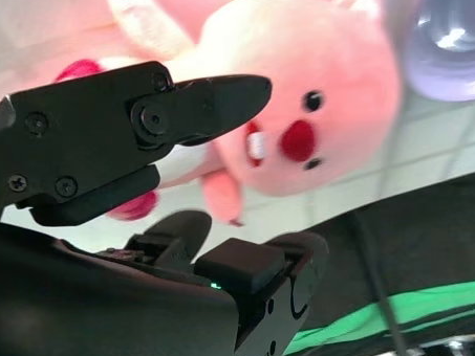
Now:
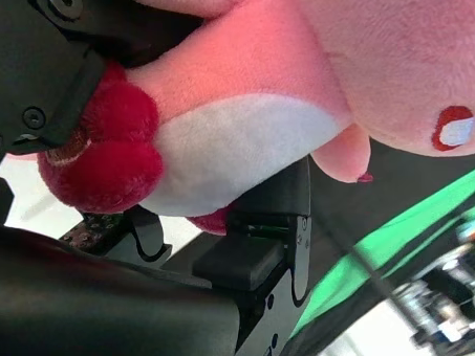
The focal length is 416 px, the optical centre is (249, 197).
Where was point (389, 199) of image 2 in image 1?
[434, 270]
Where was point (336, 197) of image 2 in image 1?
[387, 249]
